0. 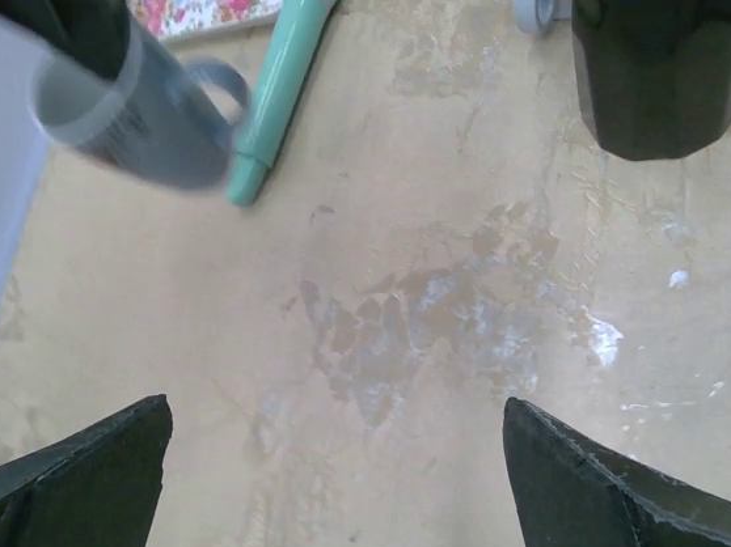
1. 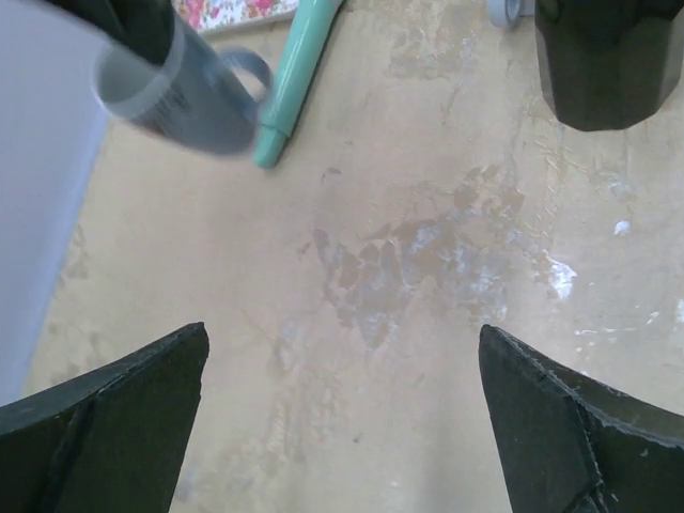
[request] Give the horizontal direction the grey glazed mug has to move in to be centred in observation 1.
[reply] Right.
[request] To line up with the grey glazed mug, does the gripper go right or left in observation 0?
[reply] Left.
